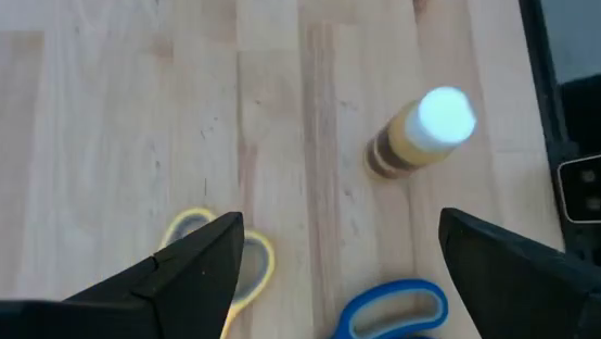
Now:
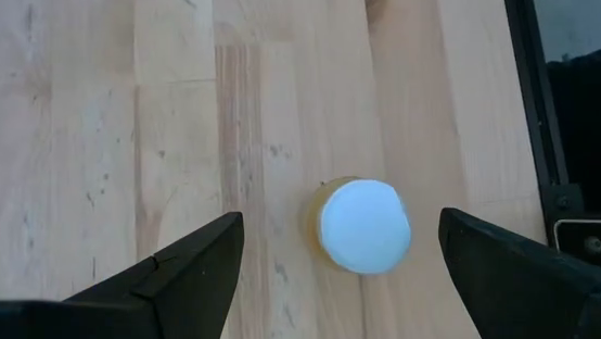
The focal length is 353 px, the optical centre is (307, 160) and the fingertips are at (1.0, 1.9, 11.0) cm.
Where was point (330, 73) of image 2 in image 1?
[386, 50]
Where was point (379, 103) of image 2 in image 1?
[423, 75]
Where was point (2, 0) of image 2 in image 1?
out of view
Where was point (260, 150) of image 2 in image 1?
[334, 104]
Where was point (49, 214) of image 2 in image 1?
[171, 144]
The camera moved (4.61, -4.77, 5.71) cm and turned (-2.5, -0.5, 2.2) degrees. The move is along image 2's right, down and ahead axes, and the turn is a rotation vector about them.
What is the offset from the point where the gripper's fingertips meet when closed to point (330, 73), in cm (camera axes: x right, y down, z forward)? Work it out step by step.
Same point in image 1: (386, 50)
Lens distortion: small
Corrected for the turn = (386, 50) rotated by (2.5, 0.5, -2.2) degrees = (386, 30)
Shift in x = 386 − 330 = 56 px
Pixels from centre = 386 − 307 = 79 px
Depth = (focal length × move right − pixels from centre × move ahead) ÷ shift = (353 × 4.61 − 79 × 5.71) ÷ 56 = (1627.33 − 451.09) ÷ 56 = 1176.24 ÷ 56 = 21.0 cm
Right of the camera = (x − centre x) × depth ÷ focal length = (330 − 307) × 21.0 ÷ 353 = 1.4 cm
Down from the camera = (y − centre y) × depth ÷ focal length = (73 − 160) × 21.0 ÷ 353 = -5.2 cm
From the fingertips = (right, down, depth) − fingertips = (1.4, -5.2, 21.0) − (1.0, 1.9, 11.0) = (0.4, -7.1, 10.0) cm
Would closing now pinch that exact spot? no
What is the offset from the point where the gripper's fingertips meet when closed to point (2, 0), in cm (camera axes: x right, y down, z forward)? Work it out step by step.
Same point in image 1: out of view, so can't triangulate
Estimated depth ≈ 20.6 cm
Right of the camera ≈ -18.1 cm
Down from the camera ≈ -9.4 cm
From the fingertips = (right, down, depth) − fingertips = (-18.1, -9.4, 20.6) − (1.0, 1.9, 11.0) = (-19.1, -11.3, 9.6) cm
Would closing now pinch that exact spot? no
